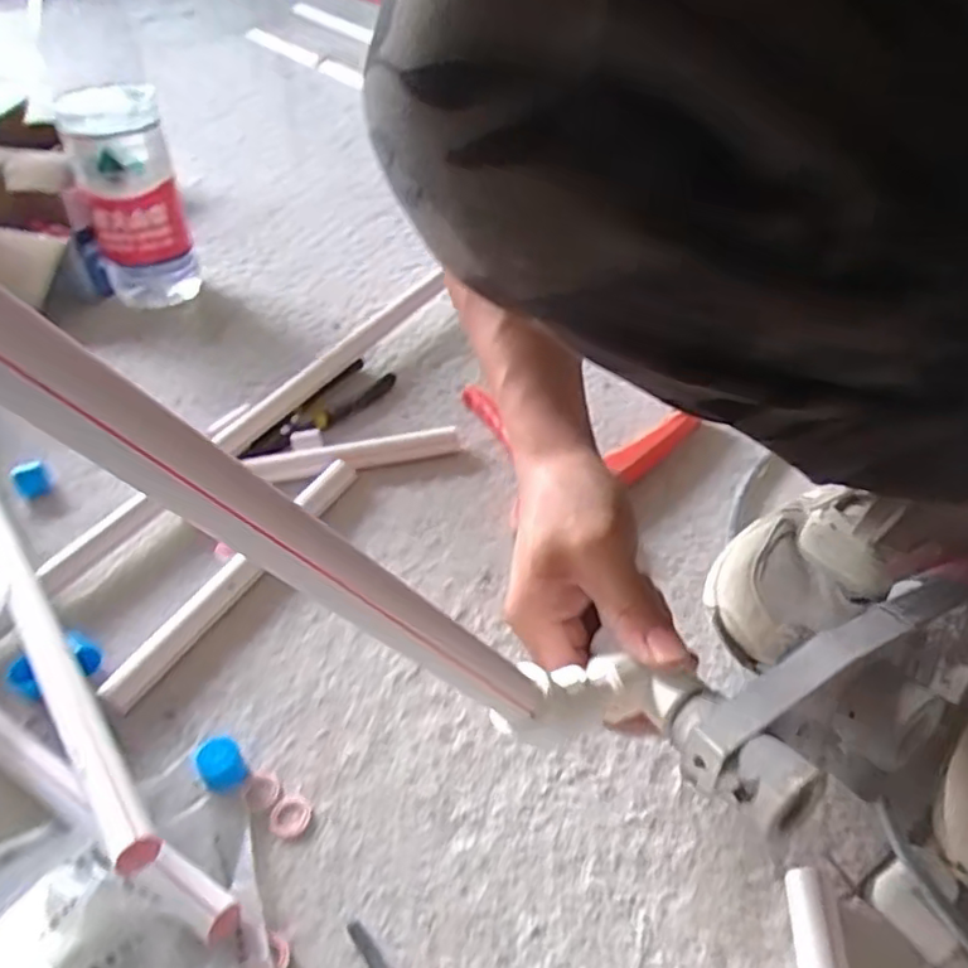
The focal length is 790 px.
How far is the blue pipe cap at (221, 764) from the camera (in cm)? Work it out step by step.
Opposite edges: (208, 738), (233, 791)
True span ≈ 3.1 cm
Span in the image = √((233 − 208)² + (791 − 738)²) = 59 px
Distance = focal length × true span ÷ span in the image = 790 × 3.1 ÷ 59 = 41.5 cm
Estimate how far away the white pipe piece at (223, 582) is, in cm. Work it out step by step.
Opposite edges: (348, 464), (106, 707)
True span ≈ 22.6 cm
Span in the image = √((348 − 106)² + (707 − 464)²) = 343 px
Distance = focal length × true span ÷ span in the image = 790 × 22.6 ÷ 343 = 52.1 cm
